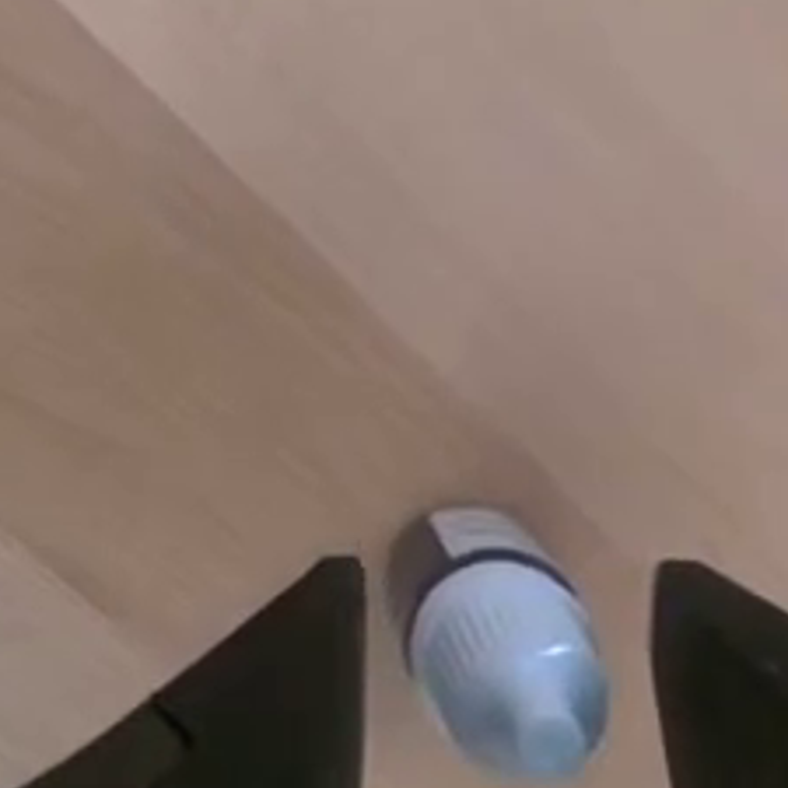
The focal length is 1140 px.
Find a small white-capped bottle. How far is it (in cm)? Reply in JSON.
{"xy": [499, 646], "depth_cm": 11.4}
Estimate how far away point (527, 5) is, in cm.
12.9
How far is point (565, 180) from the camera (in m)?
0.133
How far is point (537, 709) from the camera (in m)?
0.109
